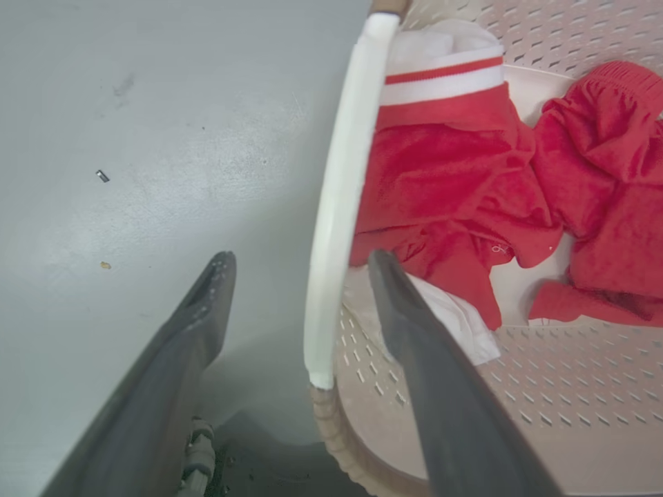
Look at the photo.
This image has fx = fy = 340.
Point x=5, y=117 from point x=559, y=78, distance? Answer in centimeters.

They're about 44.1 centimeters apart.

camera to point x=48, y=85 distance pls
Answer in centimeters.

26.0 centimeters or so.

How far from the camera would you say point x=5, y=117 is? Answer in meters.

Close to 0.265 meters.

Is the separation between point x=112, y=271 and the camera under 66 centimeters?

yes

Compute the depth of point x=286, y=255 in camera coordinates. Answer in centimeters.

29.5 centimeters.

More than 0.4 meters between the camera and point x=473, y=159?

no

